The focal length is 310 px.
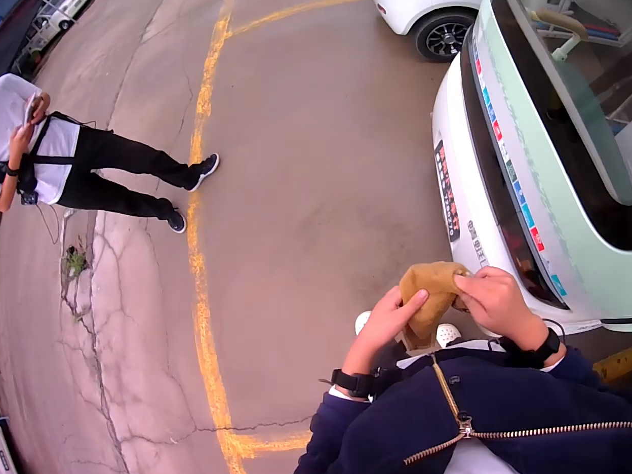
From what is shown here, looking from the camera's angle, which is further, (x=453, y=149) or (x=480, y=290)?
(x=453, y=149)

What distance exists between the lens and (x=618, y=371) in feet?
2.991

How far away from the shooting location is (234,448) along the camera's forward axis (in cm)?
138.5

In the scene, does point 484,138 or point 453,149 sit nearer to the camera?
point 484,138

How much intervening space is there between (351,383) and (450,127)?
2.414ft

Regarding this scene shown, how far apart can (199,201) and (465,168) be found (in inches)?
58.66

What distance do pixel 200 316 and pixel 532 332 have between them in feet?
5.258

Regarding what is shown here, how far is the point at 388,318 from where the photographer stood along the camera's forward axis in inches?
17.04

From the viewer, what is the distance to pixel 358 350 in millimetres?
424

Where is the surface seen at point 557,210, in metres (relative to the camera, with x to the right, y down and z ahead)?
(0.389, -0.055, 0.398)

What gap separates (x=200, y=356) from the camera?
156.1 cm

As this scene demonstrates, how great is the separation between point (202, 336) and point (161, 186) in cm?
103.1

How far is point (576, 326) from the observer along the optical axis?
638mm

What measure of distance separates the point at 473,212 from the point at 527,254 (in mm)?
215

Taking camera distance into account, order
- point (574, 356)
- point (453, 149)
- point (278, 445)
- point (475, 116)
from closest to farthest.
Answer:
point (574, 356)
point (475, 116)
point (453, 149)
point (278, 445)

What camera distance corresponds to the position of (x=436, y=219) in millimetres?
1497

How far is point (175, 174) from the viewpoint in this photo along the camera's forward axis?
1.623m

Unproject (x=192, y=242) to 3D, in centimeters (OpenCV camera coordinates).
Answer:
(-72.9, 1.6, 172.7)

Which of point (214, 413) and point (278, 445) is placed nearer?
point (278, 445)

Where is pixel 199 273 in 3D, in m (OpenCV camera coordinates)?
(-0.646, 0.182, 1.629)

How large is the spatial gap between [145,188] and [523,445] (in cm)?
227.0

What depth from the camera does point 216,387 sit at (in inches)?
59.43

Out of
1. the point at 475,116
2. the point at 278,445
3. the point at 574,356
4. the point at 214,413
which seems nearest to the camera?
the point at 574,356
